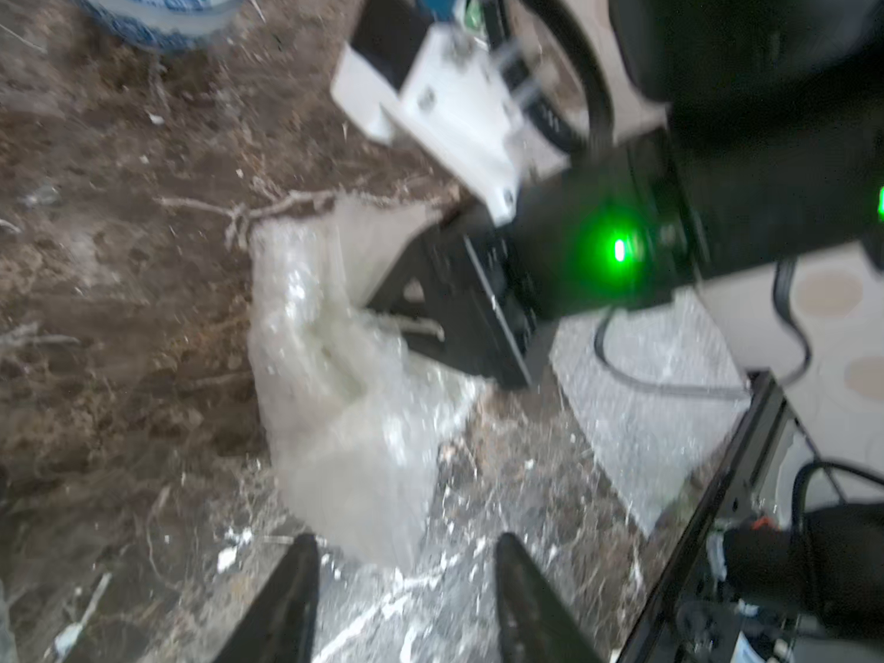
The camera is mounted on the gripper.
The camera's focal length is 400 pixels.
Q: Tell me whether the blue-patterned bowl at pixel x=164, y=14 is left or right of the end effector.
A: left
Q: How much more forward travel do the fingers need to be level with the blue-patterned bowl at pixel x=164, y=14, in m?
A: 0.209
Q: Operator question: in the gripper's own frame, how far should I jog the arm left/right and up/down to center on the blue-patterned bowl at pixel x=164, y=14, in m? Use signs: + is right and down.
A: -0.133, -0.137
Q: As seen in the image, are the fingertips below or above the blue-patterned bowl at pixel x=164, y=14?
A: below
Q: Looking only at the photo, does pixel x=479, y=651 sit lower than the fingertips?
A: yes
